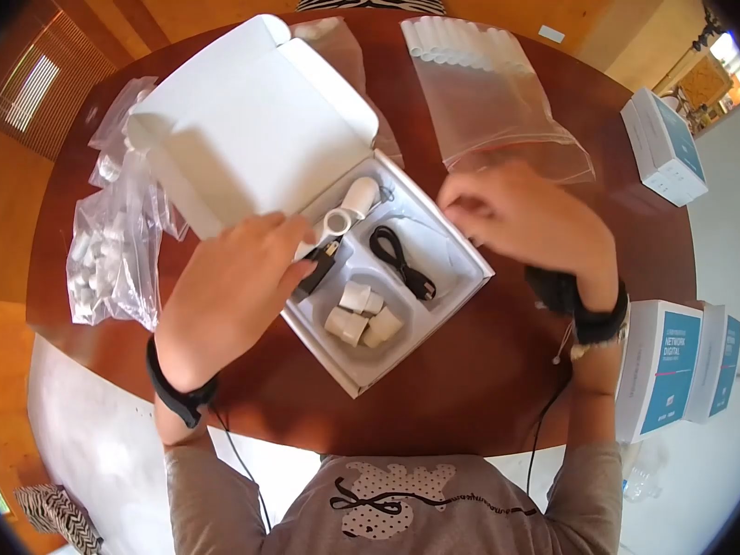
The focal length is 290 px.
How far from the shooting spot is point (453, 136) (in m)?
0.27

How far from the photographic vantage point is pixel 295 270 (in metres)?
0.20

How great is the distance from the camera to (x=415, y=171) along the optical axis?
0.31 metres

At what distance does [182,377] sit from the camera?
0.12 m

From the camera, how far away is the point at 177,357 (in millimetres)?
122

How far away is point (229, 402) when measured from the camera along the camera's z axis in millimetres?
289

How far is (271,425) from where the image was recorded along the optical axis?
0.966 ft

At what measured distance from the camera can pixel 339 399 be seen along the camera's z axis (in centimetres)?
30.5

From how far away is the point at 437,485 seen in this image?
209 mm
